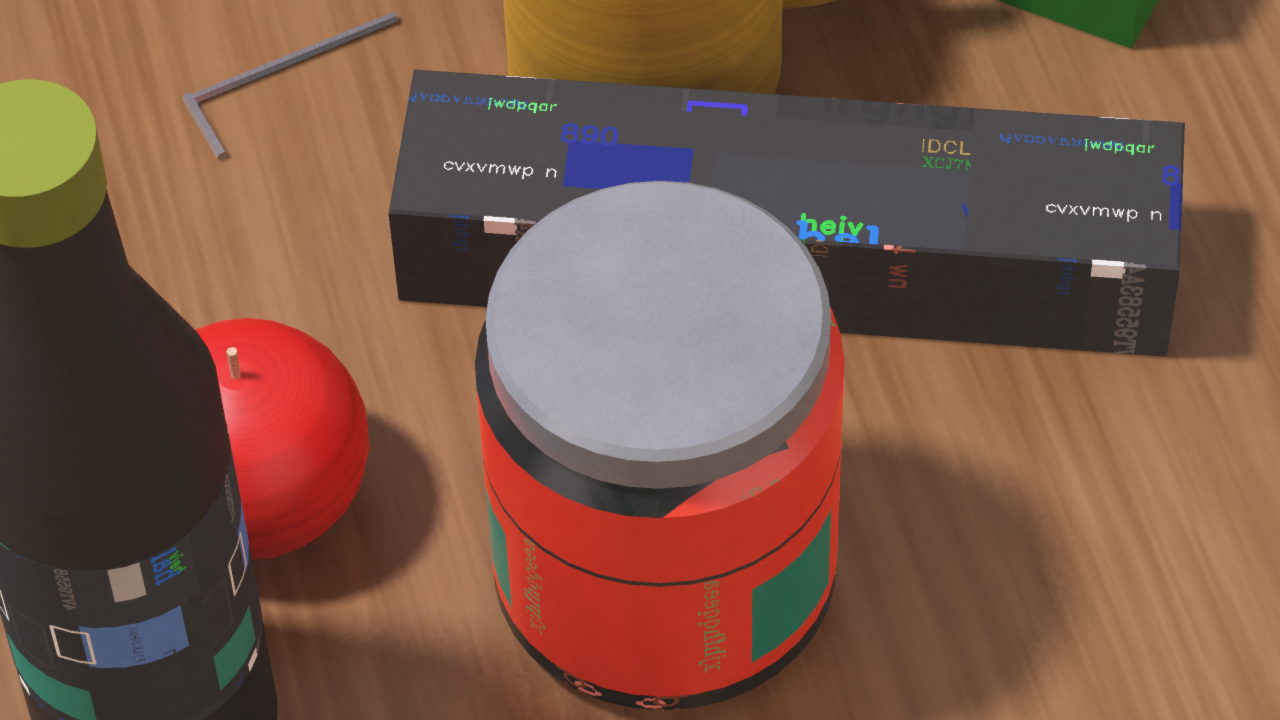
Question: depth from camera for the jar at column 661, row 444
Report lengths in centimetres.
Answer: It's roughly 90.4 centimetres from the lens.

Question: is the point at column 121, row 527 nearer to camera compared to the hex key at column 270, row 69
Answer: Yes.

Question: depth from camera for the point at column 803, row 603
Report lengths in centimetres.
Answer: Around 97.9 centimetres.

Question: Need depth of the box at column 841, row 180 from the camera. Report lengths in centimetres.
Answer: Close to 103.9 centimetres.

